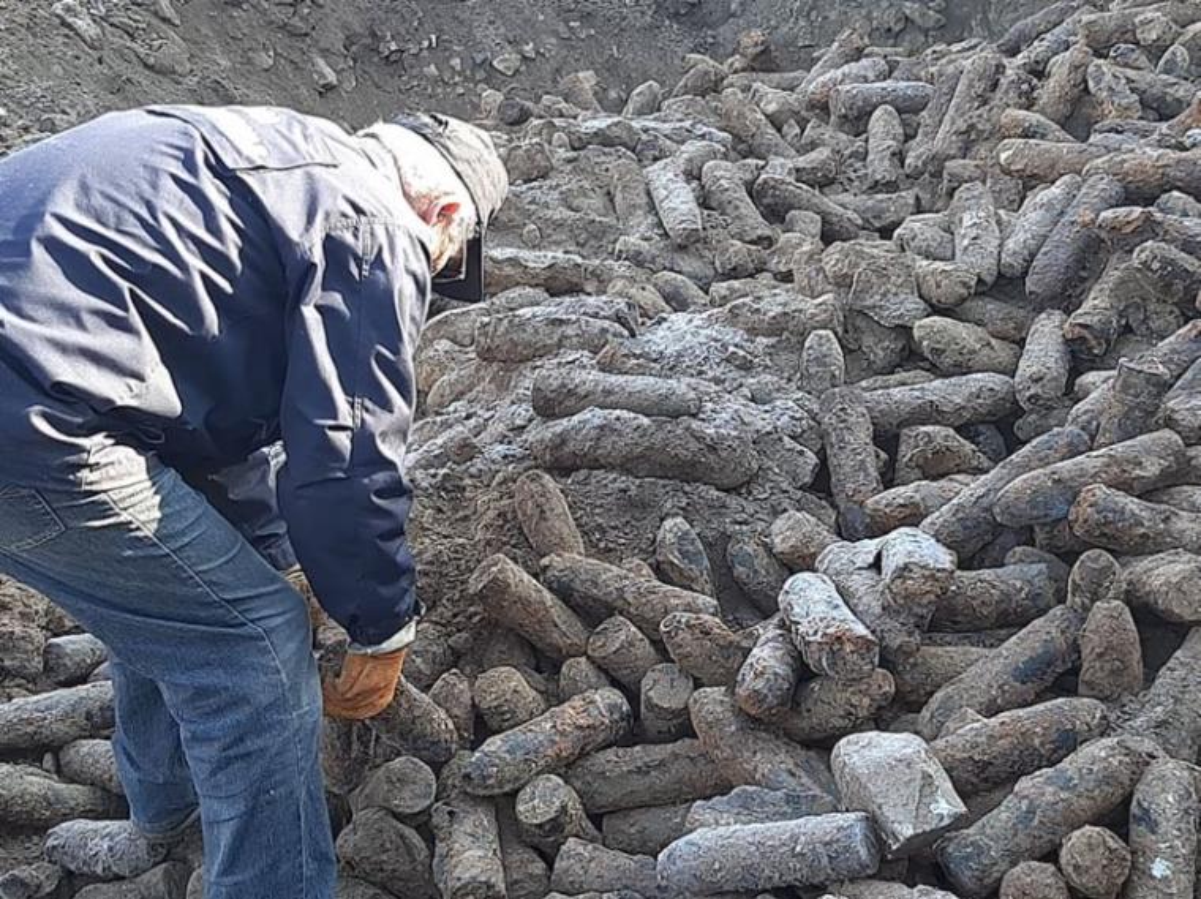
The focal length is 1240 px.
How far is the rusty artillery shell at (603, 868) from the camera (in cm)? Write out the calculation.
Edges: (552, 866), (655, 872)
Real span ≈ 28.5 cm
Span in the image = sqrt((655 - 552)^2 + (872 - 866)^2) = 103 px
Distance = focal length * real span / span in the image = 1240 * 28.5 / 103 = 343.1 cm
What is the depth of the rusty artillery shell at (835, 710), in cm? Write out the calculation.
Edges: (775, 720), (891, 702)
Real span ≈ 35.0 cm
Span in the image = sqrt((891 - 775)^2 + (720 - 702)^2) = 117 px
Distance = focal length * real span / span in the image = 1240 * 35.0 / 117 = 370.9 cm
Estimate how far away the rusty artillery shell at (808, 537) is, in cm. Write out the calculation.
Edges: (774, 520), (817, 560)
Real span ≈ 21.9 cm
Span in the image = sqrt((817 - 774)^2 + (560 - 520)^2) = 59 px
Distance = focal length * real span / span in the image = 1240 * 21.9 / 59 = 460.3 cm
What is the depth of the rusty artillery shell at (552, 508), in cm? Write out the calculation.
Edges: (530, 470), (567, 553)
Real span ≈ 34.0 cm
Span in the image = sqrt((567 - 530)^2 + (553 - 470)^2) = 91 px
Distance = focal length * real span / span in the image = 1240 * 34.0 / 91 = 463.3 cm
